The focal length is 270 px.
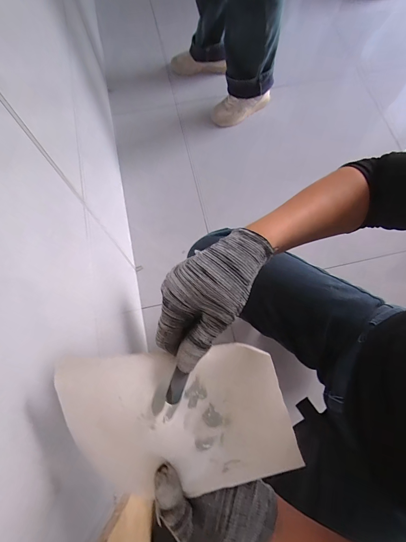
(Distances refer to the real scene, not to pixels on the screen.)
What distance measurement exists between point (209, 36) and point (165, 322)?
1160 mm

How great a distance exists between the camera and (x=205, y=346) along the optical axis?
0.24m

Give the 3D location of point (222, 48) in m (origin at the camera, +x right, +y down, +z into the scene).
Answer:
(0.068, -0.794, 0.964)

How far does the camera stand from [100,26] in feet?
4.18

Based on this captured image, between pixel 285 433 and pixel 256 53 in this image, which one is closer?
pixel 285 433

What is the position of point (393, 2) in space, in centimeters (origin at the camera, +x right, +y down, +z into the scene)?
(86.0, -121.5, 121.9)

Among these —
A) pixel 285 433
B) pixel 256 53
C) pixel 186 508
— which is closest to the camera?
pixel 186 508

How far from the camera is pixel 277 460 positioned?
0.27 m

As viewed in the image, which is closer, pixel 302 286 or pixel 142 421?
pixel 142 421

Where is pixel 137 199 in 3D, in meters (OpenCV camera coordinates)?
(-0.224, -0.243, 0.921)

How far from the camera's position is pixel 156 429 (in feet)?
0.77

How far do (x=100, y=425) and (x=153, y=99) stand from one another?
3.936 ft

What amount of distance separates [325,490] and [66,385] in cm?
46.4

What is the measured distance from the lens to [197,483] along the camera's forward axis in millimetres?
236

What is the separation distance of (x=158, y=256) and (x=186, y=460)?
2.292ft

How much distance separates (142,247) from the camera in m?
0.89

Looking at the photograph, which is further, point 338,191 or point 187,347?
point 338,191

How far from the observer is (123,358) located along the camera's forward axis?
23.6cm

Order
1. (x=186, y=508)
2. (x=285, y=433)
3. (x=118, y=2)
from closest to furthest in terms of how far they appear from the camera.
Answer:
(x=186, y=508), (x=285, y=433), (x=118, y=2)

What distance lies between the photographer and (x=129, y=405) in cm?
23.0

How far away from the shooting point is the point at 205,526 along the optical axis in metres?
0.22

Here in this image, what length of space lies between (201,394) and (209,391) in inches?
0.40

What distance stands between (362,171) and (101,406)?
0.37m
